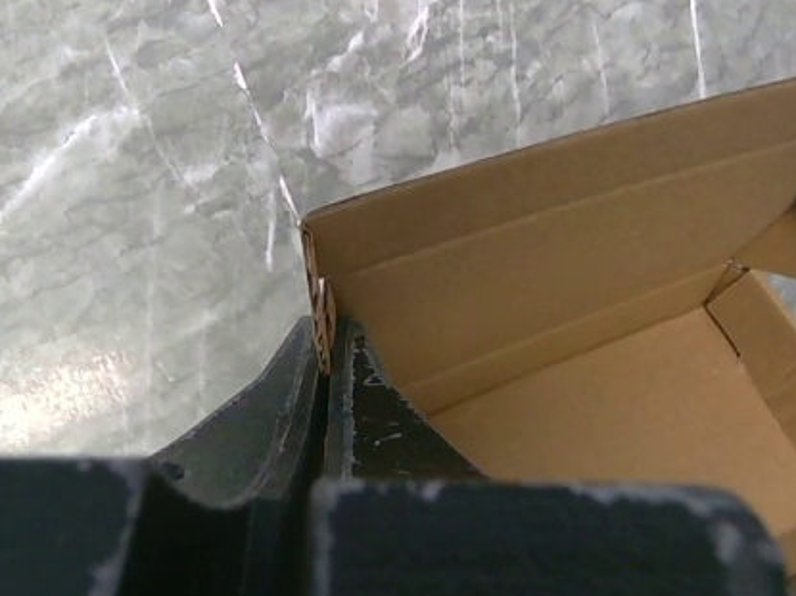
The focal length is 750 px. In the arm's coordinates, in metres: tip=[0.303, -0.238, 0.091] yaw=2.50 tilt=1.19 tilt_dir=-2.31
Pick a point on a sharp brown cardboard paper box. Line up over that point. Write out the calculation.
Sharp brown cardboard paper box: at (566, 299)
Spot straight below the gripper: (286, 381)
Gap right in the image ≈ 0.064 m
Gap up in the image ≈ 0.016 m
Image right, in the arm's axes = (cos(yaw), sin(yaw)) = (cos(2.50), sin(2.50)) = (-0.801, 0.598)
Image up, in the arm's axes = (-sin(yaw), cos(yaw)) = (-0.598, -0.801)
Move = gap right × image right + gap up × image up = 0.064 × (-0.801, 0.598) + 0.016 × (-0.598, -0.801) = (-0.061, 0.025) m
Target = tip + move = (0.303, -0.238) + (-0.061, 0.025) = (0.242, -0.213) m
Length of the move = √((-0.061)² + 0.025²) = 0.066 m
Lined up to begin with (within 0.02 m)? 0.066 ≥ 0.02, so no
